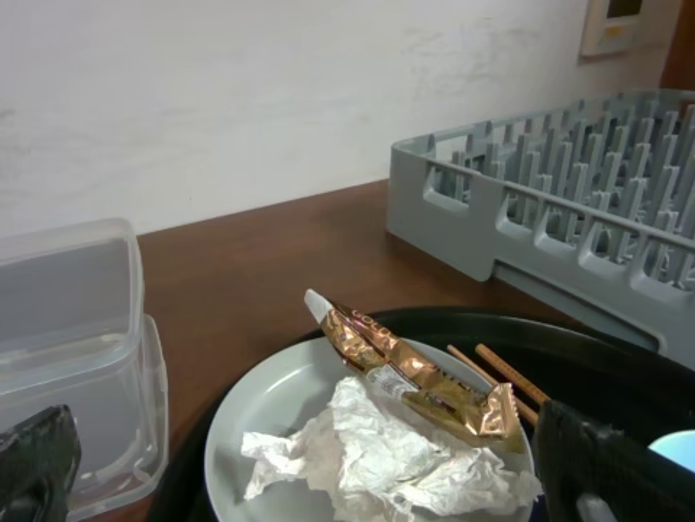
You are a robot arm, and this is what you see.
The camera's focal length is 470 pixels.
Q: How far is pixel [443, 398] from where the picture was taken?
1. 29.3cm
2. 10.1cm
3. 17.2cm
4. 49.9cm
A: 1. 29.3cm
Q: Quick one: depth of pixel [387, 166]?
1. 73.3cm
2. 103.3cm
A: 1. 73.3cm
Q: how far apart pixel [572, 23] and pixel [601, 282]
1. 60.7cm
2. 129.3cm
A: 1. 60.7cm
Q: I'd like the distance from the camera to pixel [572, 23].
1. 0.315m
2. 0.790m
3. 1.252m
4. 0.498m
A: 2. 0.790m
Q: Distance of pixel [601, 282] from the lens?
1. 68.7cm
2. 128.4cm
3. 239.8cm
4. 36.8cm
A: 4. 36.8cm
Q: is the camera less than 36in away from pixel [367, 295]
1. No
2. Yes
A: 2. Yes
